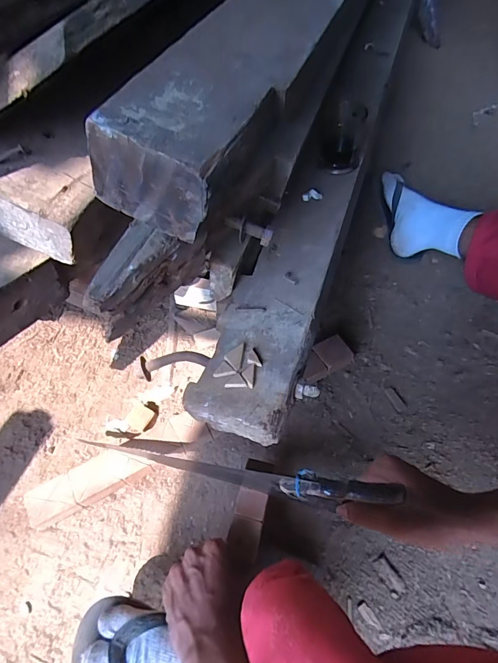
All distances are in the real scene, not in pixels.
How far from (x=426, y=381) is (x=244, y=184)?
0.509 metres

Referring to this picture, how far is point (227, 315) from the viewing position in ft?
1.576

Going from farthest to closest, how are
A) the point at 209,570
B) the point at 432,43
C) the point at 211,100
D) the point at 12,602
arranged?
the point at 432,43
the point at 12,602
the point at 209,570
the point at 211,100

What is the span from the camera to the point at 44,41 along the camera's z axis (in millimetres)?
339

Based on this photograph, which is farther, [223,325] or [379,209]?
[379,209]

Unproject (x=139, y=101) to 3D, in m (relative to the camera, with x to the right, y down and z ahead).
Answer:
(-0.084, -0.177, 0.300)

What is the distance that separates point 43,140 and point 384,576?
69.1 cm

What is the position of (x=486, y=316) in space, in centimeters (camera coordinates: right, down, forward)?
(47.9, -3.0, 78.6)

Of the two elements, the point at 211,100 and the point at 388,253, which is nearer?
the point at 211,100

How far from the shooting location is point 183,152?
0.282 metres

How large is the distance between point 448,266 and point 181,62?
0.730 meters

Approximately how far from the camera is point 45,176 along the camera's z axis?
0.404m

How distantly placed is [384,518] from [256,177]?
1.247 ft

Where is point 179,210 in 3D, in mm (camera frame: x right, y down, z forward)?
(-56, -97, 313)

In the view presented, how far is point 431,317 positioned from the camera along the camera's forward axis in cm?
79.8

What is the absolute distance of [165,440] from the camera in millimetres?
609

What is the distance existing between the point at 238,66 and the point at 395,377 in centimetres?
56.2

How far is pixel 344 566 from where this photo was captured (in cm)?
54.1

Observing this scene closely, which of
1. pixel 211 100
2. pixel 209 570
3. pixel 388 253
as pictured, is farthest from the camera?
pixel 388 253

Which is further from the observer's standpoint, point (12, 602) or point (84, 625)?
point (12, 602)

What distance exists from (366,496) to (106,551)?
1.295ft

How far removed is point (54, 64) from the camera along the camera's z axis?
1.107ft

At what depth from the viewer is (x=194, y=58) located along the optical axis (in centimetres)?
35.0
